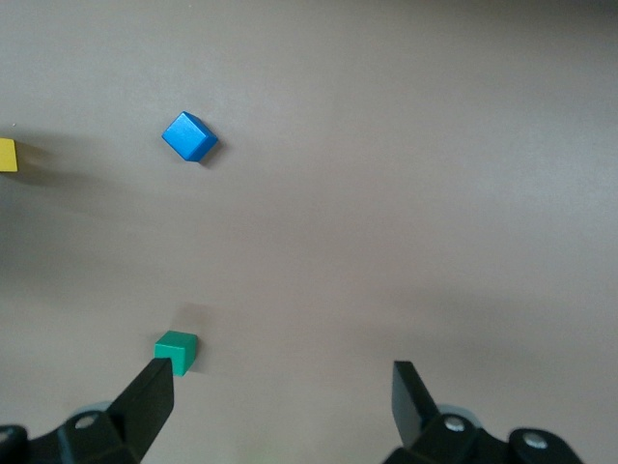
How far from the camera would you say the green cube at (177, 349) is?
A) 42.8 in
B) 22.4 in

B)

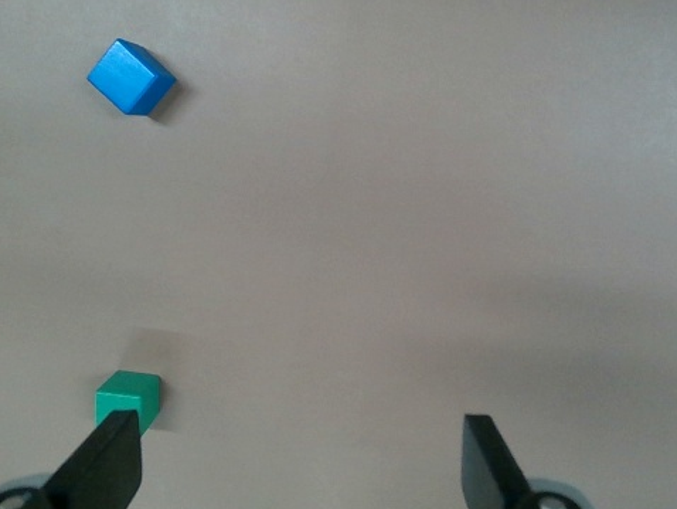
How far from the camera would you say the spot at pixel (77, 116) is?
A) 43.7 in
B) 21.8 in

B)

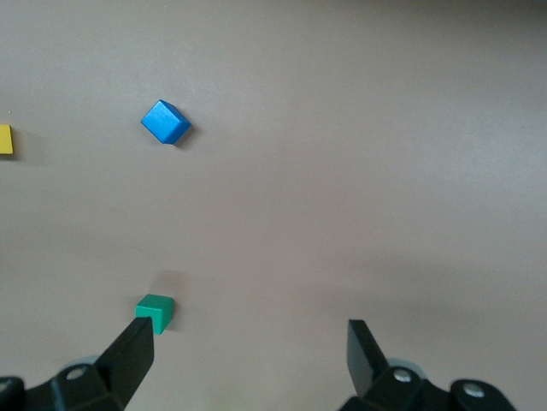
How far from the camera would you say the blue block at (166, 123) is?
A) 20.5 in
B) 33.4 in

A)

